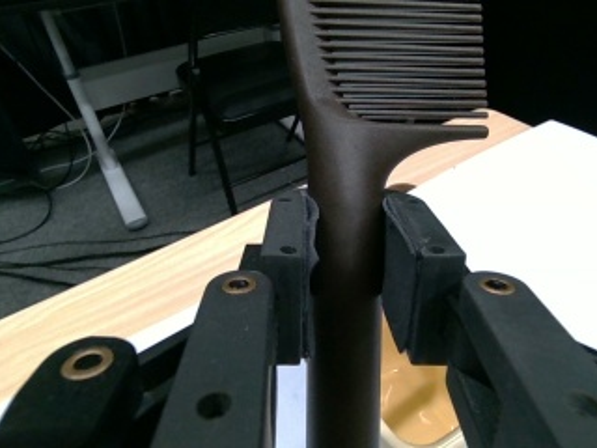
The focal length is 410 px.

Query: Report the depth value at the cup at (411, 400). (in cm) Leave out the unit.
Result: 25.3
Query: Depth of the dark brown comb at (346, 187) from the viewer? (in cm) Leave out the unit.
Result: 9.9
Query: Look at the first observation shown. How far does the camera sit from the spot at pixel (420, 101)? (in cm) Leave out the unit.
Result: 10.3
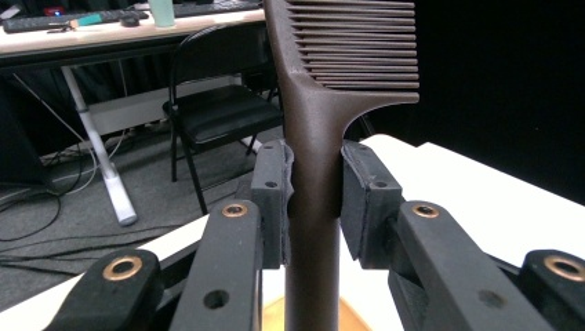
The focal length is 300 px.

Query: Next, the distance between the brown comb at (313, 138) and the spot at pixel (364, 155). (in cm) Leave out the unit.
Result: 1.8
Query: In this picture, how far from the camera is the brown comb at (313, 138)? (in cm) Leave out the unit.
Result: 10.1
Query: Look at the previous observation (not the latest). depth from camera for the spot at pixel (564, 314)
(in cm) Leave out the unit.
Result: 30.5
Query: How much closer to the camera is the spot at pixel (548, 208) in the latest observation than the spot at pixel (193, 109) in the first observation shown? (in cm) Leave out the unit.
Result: 83.5
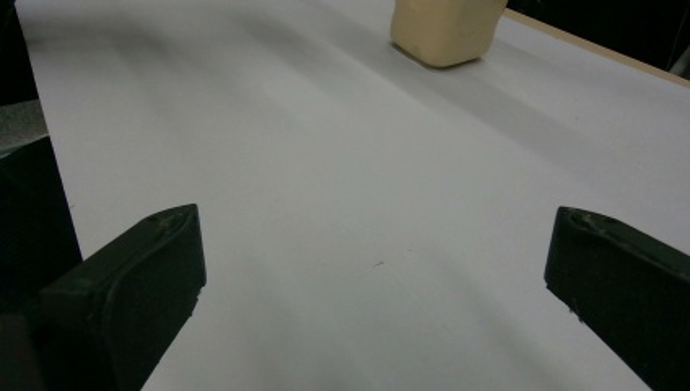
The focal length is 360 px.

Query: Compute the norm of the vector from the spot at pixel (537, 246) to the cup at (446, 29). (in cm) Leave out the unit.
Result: 20.6
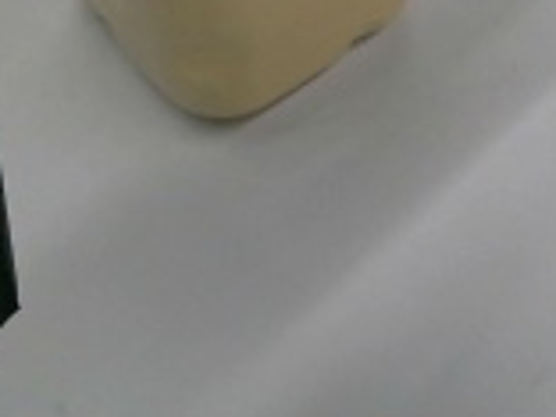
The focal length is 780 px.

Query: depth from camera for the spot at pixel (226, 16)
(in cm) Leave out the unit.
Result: 17.0
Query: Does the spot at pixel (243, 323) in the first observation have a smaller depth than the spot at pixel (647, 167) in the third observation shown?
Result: Yes
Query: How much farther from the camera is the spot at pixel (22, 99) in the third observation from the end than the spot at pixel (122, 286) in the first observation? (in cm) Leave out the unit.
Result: 99.1
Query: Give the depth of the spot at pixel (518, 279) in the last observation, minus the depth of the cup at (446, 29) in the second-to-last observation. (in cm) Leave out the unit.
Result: -11.5
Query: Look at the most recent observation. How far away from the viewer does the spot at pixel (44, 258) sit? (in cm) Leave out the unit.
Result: 19.9
